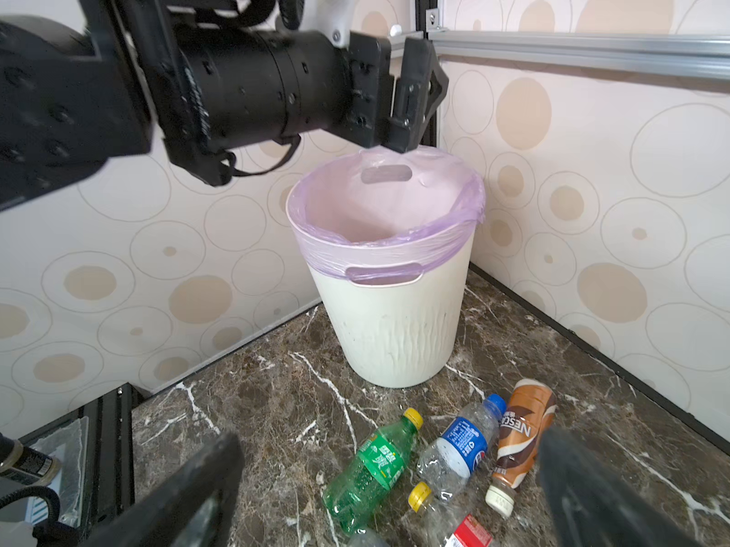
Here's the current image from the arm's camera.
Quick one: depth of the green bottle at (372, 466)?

0.395 m from the camera.

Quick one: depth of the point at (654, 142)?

0.352 m from the camera.

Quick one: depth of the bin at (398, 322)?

0.400 m from the camera.

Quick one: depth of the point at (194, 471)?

0.079 m from the camera.

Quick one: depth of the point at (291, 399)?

0.544 m from the camera.

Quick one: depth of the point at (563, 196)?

0.486 m from the camera.

